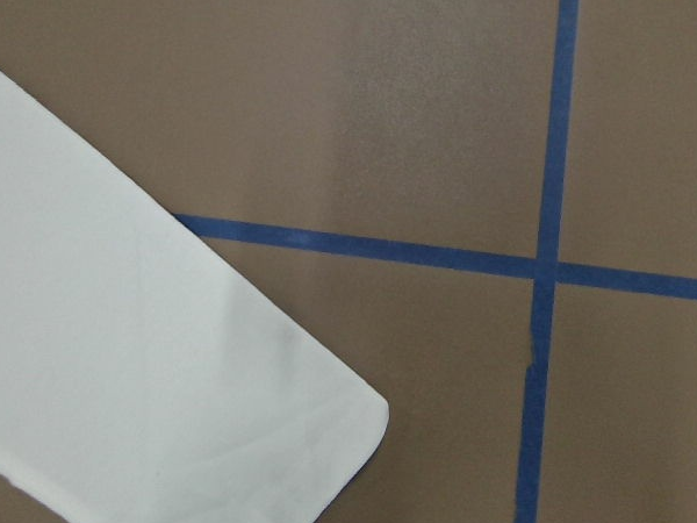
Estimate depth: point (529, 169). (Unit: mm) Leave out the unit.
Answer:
264
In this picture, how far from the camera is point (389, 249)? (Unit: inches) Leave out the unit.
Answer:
10.3
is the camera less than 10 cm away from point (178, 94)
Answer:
No
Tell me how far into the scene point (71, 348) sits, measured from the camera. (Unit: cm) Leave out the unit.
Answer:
26.0
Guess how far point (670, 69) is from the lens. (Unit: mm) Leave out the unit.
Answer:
270
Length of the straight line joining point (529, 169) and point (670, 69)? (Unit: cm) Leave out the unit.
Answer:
8.9
